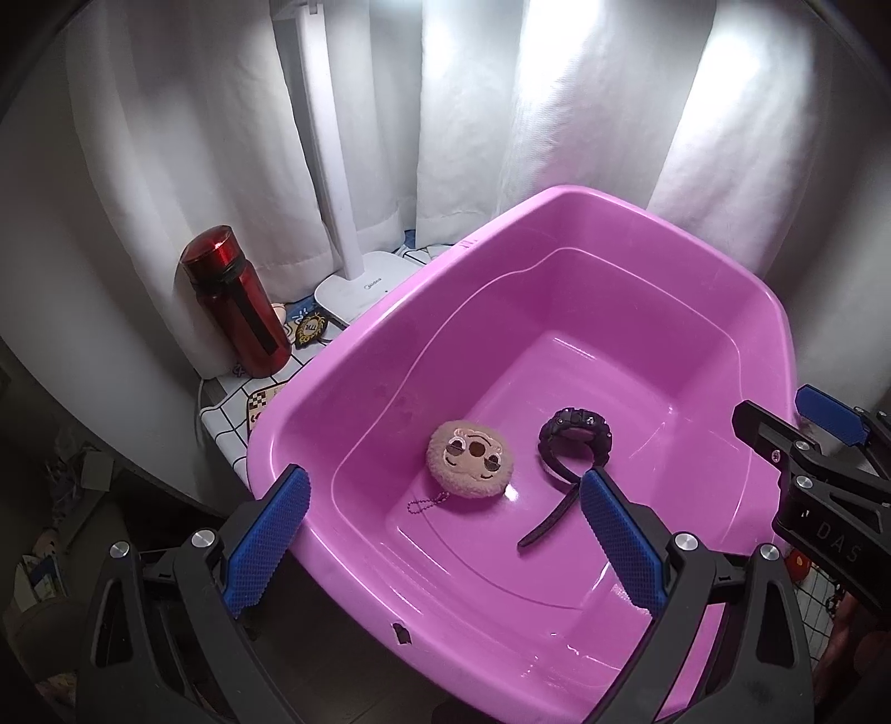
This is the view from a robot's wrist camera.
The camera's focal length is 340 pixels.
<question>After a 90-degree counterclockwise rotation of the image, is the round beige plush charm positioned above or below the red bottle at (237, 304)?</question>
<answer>Above</answer>
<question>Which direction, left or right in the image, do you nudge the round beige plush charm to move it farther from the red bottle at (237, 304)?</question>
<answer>Right</answer>
